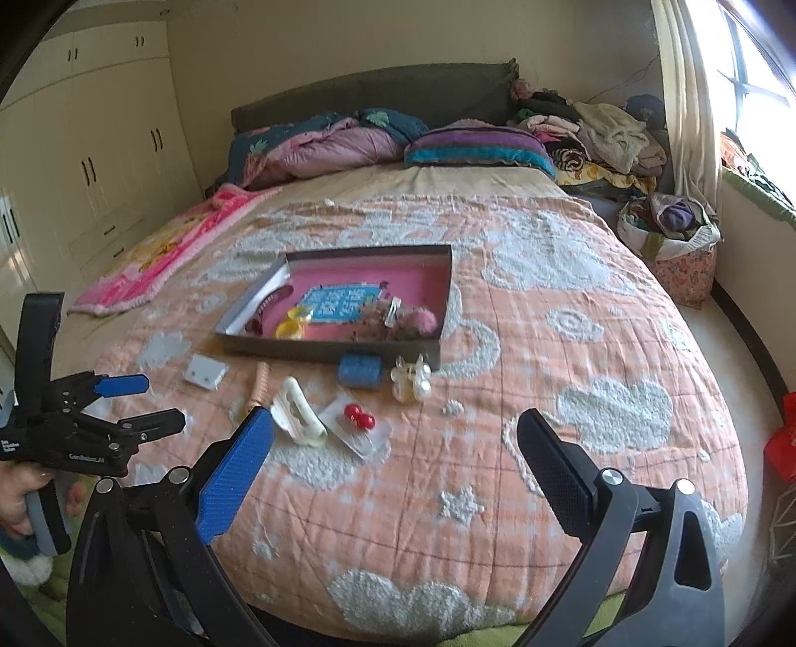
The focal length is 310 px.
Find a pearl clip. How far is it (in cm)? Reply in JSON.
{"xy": [412, 381], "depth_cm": 28.6}
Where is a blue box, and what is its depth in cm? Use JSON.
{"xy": [359, 370], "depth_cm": 30.2}
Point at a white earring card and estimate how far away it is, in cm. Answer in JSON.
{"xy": [204, 371], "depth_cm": 34.0}
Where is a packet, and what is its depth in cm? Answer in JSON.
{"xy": [359, 418], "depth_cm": 26.9}
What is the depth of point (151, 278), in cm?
65.2
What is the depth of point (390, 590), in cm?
16.7
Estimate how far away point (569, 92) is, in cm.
134.8
